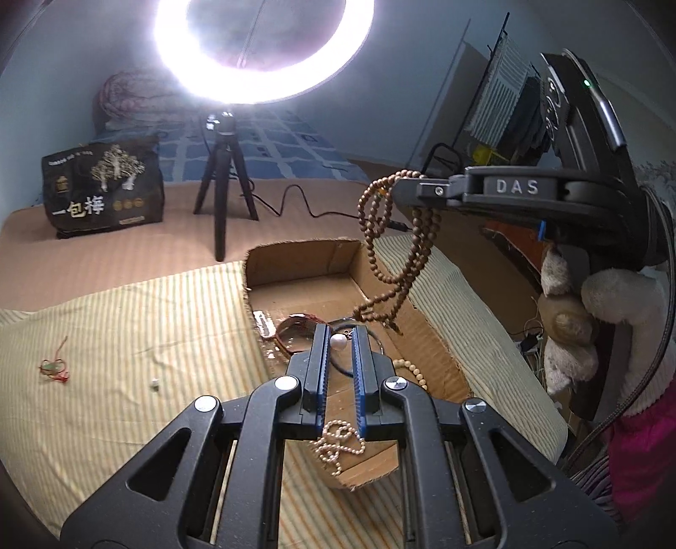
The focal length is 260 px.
<question>Using depth, how far is the open cardboard box at [427, 338] from the tripod at [224, 186]?</question>
<answer>I get 318 millimeters.</answer>
<question>What's the z-distance of the striped cloth at [127, 338] from the camera?</question>
<answer>The striped cloth at [127, 338] sits about 208 millimeters away.</answer>
<question>How long would a straight line from the striped cloth at [127, 338] to the point at [285, 237] be?</question>
<answer>approx 286 millimeters</answer>
<question>Order the point at [147, 235] and the open cardboard box at [427, 338] by distance to the camera: which is closest?</question>
<answer>The open cardboard box at [427, 338], it seems.</answer>
<question>Which one is more in the foreground, the point at [259, 71] or the tripod at [224, 186]?</question>
<answer>It looks like the point at [259, 71] is nearer.</answer>
<question>Please determine how far apart the point at [147, 235] and the point at [259, 71] are.</question>
<answer>Looks like 290 millimeters.</answer>
